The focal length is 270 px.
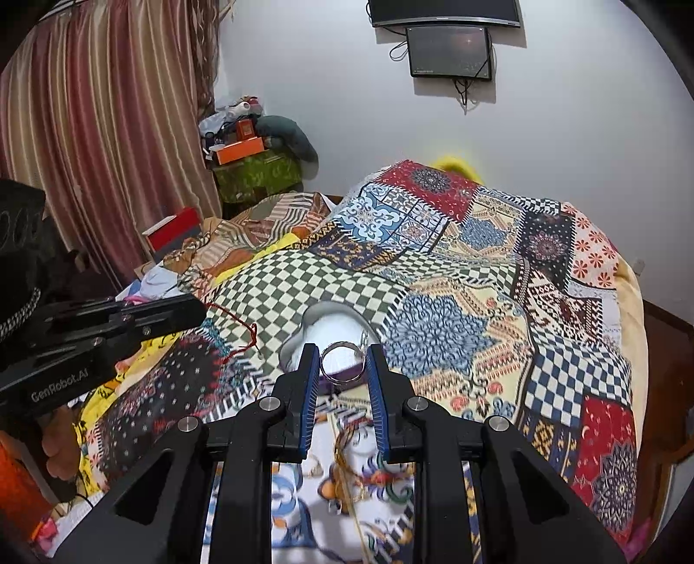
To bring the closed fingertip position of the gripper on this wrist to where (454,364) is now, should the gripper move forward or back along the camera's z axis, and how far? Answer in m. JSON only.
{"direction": "forward", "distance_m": 0.094}

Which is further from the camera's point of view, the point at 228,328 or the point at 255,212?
the point at 255,212

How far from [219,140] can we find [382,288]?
5.553 feet

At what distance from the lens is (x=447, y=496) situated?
42mm

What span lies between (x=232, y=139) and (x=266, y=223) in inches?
30.93

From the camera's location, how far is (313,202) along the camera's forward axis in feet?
3.437

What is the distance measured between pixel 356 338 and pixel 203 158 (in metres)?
1.834

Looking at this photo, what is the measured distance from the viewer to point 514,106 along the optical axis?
32.15 inches

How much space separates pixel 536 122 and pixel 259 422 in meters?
1.425

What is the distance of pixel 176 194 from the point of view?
1516 millimetres

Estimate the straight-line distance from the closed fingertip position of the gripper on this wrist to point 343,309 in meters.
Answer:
0.168

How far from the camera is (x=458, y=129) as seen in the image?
1.065 m

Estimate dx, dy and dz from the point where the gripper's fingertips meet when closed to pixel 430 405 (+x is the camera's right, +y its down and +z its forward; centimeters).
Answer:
(2.8, 0.1, -5.4)

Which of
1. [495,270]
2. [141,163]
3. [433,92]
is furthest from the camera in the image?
[141,163]

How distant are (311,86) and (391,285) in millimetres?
1580

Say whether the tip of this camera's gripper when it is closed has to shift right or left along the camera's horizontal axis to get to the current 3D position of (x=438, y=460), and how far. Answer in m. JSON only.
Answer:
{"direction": "right", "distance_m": 0.024}

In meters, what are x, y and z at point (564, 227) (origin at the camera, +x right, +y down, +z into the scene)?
(0.549, -0.145, 0.466)

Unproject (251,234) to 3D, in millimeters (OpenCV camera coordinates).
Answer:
(-337, -201, 989)

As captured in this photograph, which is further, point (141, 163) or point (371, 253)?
point (141, 163)

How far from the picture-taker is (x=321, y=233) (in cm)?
47.5

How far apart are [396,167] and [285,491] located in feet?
2.468

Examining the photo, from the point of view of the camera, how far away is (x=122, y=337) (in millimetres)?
96

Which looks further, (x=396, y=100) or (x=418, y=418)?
(x=396, y=100)

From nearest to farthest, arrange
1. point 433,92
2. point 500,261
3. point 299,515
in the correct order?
point 299,515 < point 500,261 < point 433,92

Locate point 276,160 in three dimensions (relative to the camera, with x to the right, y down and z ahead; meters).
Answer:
(-0.388, -0.796, 1.529)

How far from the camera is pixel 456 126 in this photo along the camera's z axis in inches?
41.77

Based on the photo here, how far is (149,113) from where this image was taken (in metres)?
1.162
